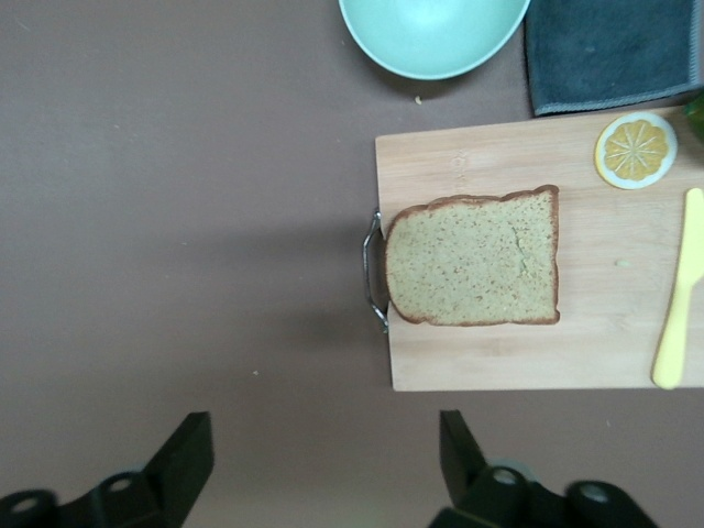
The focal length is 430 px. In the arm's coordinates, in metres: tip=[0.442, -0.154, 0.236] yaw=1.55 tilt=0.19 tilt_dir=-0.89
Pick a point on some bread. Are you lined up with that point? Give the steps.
Bread: at (468, 259)
Going straight down, the gripper lands at: (377, 269)
Gap right in the picture ≈ 0.078 m
Gap up in the picture ≈ 0.017 m
Picture right, in the arm's axes = (cos(yaw), sin(yaw)) = (cos(1.55), sin(1.55)) = (0.021, 1.000)
Picture up, in the arm's axes = (-sin(yaw), cos(yaw)) = (-1.000, 0.021)
Move = gap right × picture right + gap up × picture up = 0.078 × (0.021, 1.000) + 0.017 × (-1.000, 0.021) = (-0.015, 0.078) m
Target = tip + move = (0.442, -0.154) + (-0.015, 0.078) = (0.427, -0.076) m
Length of the move = √((-0.015)² + 0.078²) = 0.079 m
Lined up (within 0.02 m)? 0.079 ≥ 0.02, so no
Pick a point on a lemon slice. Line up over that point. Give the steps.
Lemon slice: at (636, 147)
Going straight down, the gripper lands at: (377, 269)
Gap right in the picture ≈ 0.204 m
Gap up in the picture ≈ 0.105 m
Picture right, in the arm's axes = (cos(yaw), sin(yaw)) = (cos(1.55), sin(1.55)) = (0.021, 1.000)
Picture up, in the arm's axes = (-sin(yaw), cos(yaw)) = (-1.000, 0.021)
Move = gap right × picture right + gap up × picture up = 0.204 × (0.021, 1.000) + 0.105 × (-1.000, 0.021) = (-0.101, 0.206) m
Target = tip + move = (0.442, -0.154) + (-0.101, 0.206) = (0.341, 0.052) m
Length of the move = √((-0.101)² + 0.206²) = 0.229 m
Lined up before moving (within 0.02 m)? 0.229 ≥ 0.02, so no
